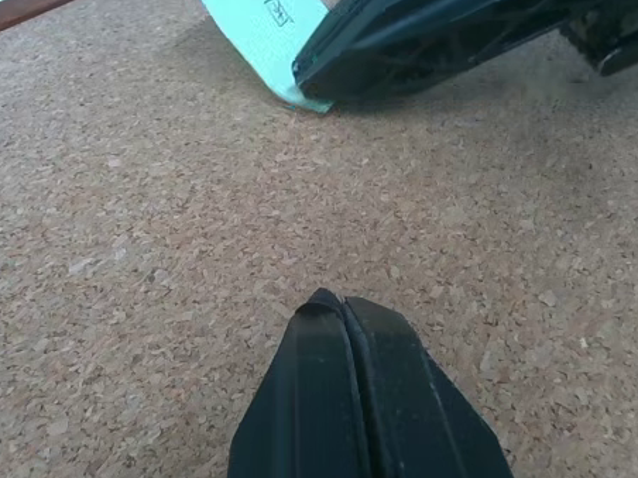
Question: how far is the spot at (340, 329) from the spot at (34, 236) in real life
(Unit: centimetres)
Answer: 8 centimetres.

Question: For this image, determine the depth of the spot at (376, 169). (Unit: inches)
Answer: 6 inches.

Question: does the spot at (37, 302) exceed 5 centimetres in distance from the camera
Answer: Yes.

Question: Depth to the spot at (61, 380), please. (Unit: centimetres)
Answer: 10 centimetres.

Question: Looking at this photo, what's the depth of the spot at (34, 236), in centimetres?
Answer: 12 centimetres.

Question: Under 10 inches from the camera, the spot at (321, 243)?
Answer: Yes.

